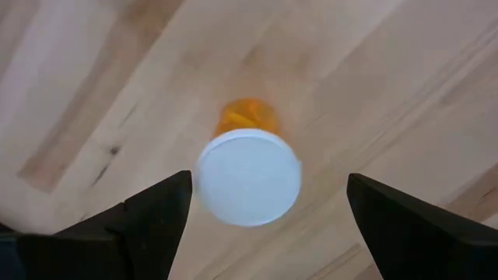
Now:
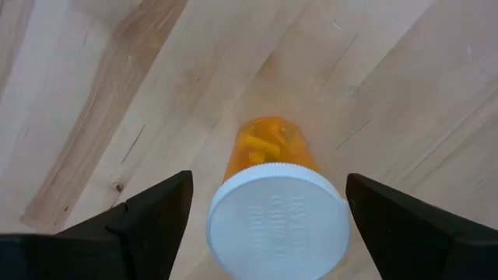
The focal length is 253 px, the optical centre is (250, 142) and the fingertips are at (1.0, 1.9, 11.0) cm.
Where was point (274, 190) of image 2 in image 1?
[249, 147]
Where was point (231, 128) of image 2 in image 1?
[218, 104]
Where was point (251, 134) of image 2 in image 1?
[234, 112]
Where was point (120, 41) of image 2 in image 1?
[126, 23]
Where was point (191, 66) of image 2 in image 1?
[186, 50]
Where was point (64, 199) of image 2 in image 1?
[60, 159]
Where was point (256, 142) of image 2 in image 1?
[237, 118]
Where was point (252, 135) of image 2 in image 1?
[235, 112]
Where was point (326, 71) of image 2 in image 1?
[299, 64]
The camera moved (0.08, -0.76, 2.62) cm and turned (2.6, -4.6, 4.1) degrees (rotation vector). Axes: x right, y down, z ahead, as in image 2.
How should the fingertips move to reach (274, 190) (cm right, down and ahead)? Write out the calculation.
Same point in image 1: (249, 147)
Lens distortion: small
With the camera's turn undone = (249, 147) rotated by (-2.6, 4.6, -4.1) degrees = (270, 158)
Shift in y = 158 - 190 = -32 px
Pixels from centre = 158 - 142 = 16 px
Depth = (focal length * move down - pixels from centre * move ahead) / shift = (253 * (-0.76) - 16 * 2.62) / (-32) = (-192.28 - 41.92) / (-32) = -234.2 / (-32) = 7.3 cm
Right of the camera = (x - centre x) * depth / focal length = (274 - 250) * 7.3 / 253 = 0.7 cm
Down from the camera = (y - centre y) * depth / focal length = (190 - 142) * 7.3 / 253 = 1.4 cm
Offset = (right, down, depth) - fingertips = (0.7, 1.4, 7.3) - (1.0, 1.9, 11.0) = (-0.3, -0.5, -3.7) cm
Would the fingertips close on that exact spot? maybe
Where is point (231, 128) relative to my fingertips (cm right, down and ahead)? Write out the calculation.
Same point in image 1: (218, 104)
Lens distortion: small
With the camera's turn undone = (218, 104) rotated by (-2.6, 4.6, -4.1) degrees = (236, 118)
Shift in y = 118 - 128 = -10 px
Pixels from centre = 118 - 142 = -24 px
Depth = (focal length * move down - pixels from centre * move ahead) / shift = (253 * (-0.76) - (-24) * 2.62) / (-10) = (-192.28 - (-62.88)) / (-10) = -129.4 / (-10) = 12.9 cm
Right of the camera = (x - centre x) * depth / focal length = (231 - 250) * 12.9 / 253 = -1.0 cm
Down from the camera = (y - centre y) * depth / focal length = (128 - 142) * 12.9 / 253 = -0.7 cm
Offset = (right, down, depth) - fingertips = (-1.0, -0.7, 12.9) - (1.0, 1.9, 11.0) = (-2.0, -2.6, 1.9) cm
Would the fingertips close on that exact spot? no
